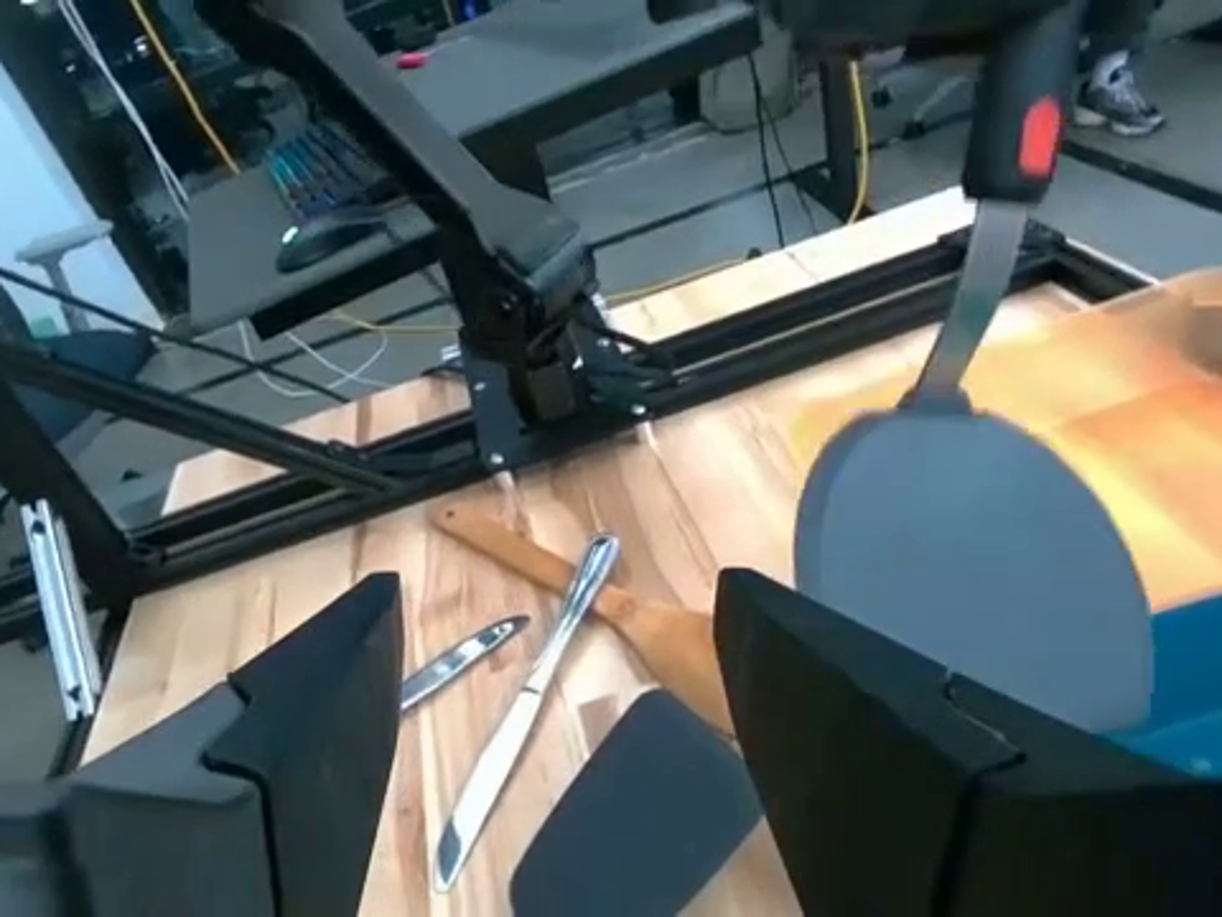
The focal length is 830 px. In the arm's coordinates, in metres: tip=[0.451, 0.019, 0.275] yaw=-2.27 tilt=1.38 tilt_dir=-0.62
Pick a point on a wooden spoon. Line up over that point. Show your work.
Wooden spoon: pixel (663, 627)
Where the gripper would land: below the image
Offset right in the image ≈ -0.010 m
Offset up in the image ≈ 0.249 m
Image right, in the arm's axes = (cos(yaw), sin(yaw)) = (cos(-2.27), sin(-2.27)) = (-0.644, -0.765)
Image up, in the arm's axes = (-sin(yaw), cos(yaw)) = (0.765, -0.644)
Move = offset right × image right + offset up × image up = -0.010 × (-0.644, -0.765) + 0.249 × (0.765, -0.644) = (0.197, -0.153) m
Goal = tip + move = (0.451, 0.019) + (0.197, -0.153) = (0.648, -0.134) m
Distance to move = √(0.197² + (-0.153)²) = 0.249 m
Lined up to begin with (within 0.02 m)? 0.249 ≥ 0.02, so no
